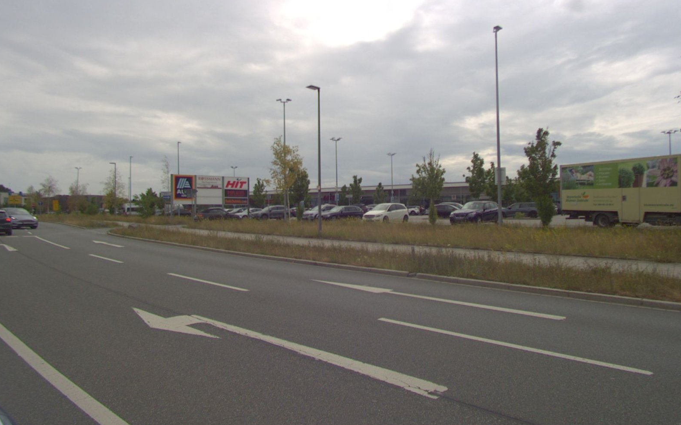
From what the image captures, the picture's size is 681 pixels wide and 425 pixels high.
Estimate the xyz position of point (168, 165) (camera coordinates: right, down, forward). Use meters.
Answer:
(-17.68, -4.68, 43.86)

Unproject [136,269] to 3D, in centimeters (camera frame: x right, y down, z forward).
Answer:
(-498, 134, 1049)

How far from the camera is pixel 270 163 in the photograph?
84.5ft

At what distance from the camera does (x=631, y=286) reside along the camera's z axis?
8080 mm

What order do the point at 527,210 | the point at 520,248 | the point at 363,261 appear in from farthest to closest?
the point at 527,210 > the point at 520,248 > the point at 363,261

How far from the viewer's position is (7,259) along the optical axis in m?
12.7

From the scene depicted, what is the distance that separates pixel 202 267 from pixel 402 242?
28.5 feet

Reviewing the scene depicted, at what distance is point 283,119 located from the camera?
3713 cm

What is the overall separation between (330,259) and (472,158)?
30904 mm

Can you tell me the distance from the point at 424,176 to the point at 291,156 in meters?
8.05

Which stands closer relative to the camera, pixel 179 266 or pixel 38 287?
pixel 38 287

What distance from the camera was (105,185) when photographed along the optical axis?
199 ft

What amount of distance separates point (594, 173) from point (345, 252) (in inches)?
633

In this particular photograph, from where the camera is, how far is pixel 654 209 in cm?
2005

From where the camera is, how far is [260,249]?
1542cm

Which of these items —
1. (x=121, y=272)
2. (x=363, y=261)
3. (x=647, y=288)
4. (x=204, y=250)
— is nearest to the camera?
(x=647, y=288)

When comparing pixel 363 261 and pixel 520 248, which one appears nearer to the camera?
pixel 363 261

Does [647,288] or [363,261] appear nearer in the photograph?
[647,288]

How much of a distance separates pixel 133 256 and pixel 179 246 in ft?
13.4

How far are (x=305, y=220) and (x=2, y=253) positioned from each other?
18943 millimetres

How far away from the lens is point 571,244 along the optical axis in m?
15.3

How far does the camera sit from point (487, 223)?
23.0 metres

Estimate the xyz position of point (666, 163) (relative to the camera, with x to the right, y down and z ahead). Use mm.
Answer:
(14614, -2146, 19483)
